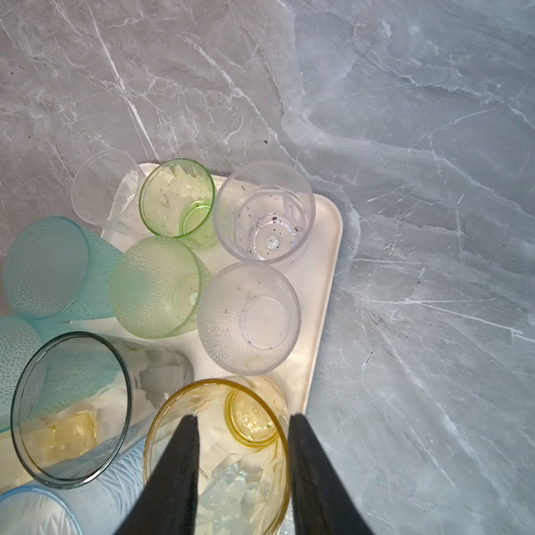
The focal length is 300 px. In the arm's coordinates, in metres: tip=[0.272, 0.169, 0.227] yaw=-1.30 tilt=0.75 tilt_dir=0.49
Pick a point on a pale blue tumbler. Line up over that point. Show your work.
Pale blue tumbler: pixel (60, 262)
Spot straight below the gripper: (288, 371)
Gap right in the image ≈ -0.168 m
Gap up in the image ≈ 0.083 m
Image right, in the arm's axes = (cos(yaw), sin(yaw)) = (cos(-1.30), sin(-1.30)) = (0.267, -0.964)
Image up, in the arm's axes = (-sin(yaw), cos(yaw)) = (0.964, 0.267)
Move = gap right * image right + gap up * image up = -0.168 * (0.267, -0.964) + 0.083 * (0.964, 0.267) = (0.035, 0.184) m
Goal = tip + move = (0.272, 0.169) + (0.035, 0.184) = (0.307, 0.353) m
Distance to move = sqrt(0.035^2 + 0.184^2) = 0.187 m
Lined up to begin with (within 0.02 m)? 0.187 >= 0.02, so no
